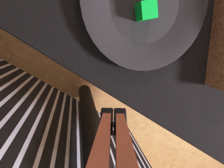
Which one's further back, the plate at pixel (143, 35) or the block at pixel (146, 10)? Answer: The plate
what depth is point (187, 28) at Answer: About 30.5 cm
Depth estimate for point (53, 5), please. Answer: About 25.2 cm
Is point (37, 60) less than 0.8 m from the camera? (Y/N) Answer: N
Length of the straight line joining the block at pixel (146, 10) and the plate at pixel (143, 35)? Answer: About 5.2 cm
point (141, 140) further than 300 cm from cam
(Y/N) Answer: N
